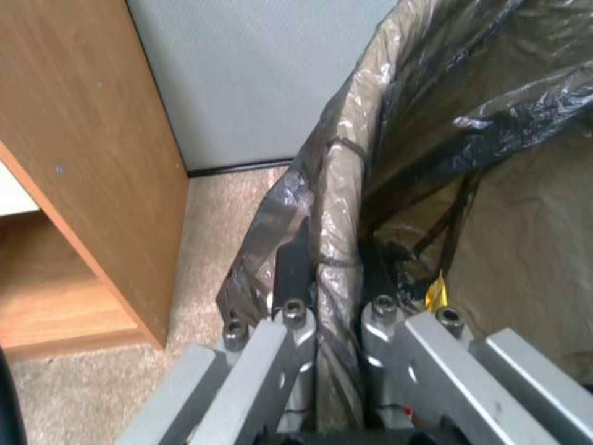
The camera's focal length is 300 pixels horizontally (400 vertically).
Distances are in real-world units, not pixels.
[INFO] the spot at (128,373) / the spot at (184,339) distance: 99 millimetres.
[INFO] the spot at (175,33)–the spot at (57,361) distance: 461 millimetres.
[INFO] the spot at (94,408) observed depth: 489 millimetres.
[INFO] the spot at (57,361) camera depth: 515 millimetres.
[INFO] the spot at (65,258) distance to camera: 541 millimetres.
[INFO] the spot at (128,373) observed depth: 507 millimetres.
